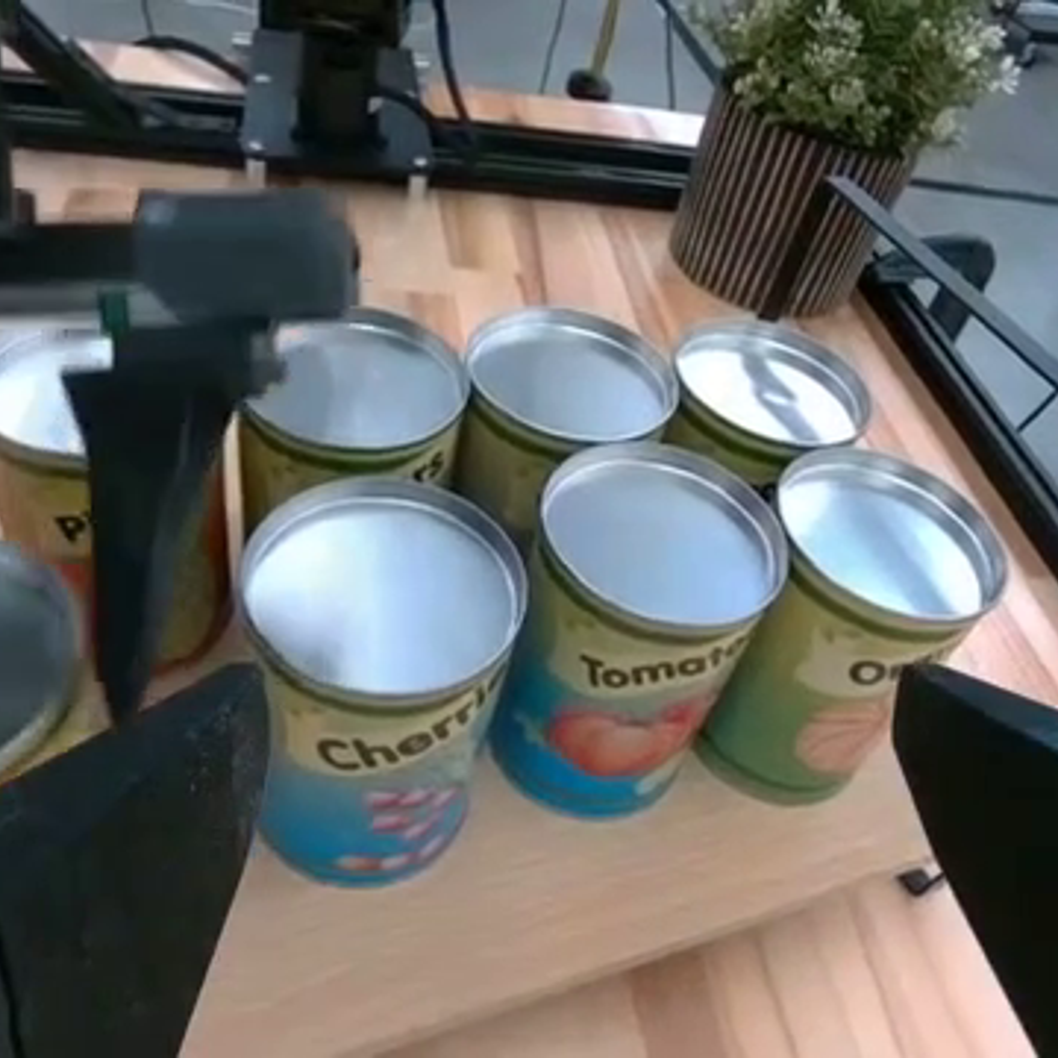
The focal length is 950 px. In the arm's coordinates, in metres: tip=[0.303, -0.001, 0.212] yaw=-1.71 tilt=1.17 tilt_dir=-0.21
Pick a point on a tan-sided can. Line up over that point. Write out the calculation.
Tan-sided can: at (16, 398)
Going straight down, the gripper lands at: (481, 991)
Offset right in the picture ≈ -0.129 m
Offset up in the picture ≈ 0.140 m
Picture right, in the arm's axes = (cos(yaw), sin(yaw)) = (cos(-1.71), sin(-1.71)) = (-0.139, -0.990)
Picture up, in the arm's axes = (-sin(yaw), cos(yaw)) = (0.990, -0.139)
Move = offset right × picture right + offset up × picture up = -0.129 × (-0.139, -0.990) + 0.140 × (0.990, -0.139) = (0.157, 0.108) m
Target = tip + move = (0.303, -0.001) + (0.157, 0.108) = (0.460, 0.107) m
Distance to move = √(0.157² + 0.108²) = 0.191 m
Lined up before the move (within 0.02 m)? 0.191 ≥ 0.02, so no
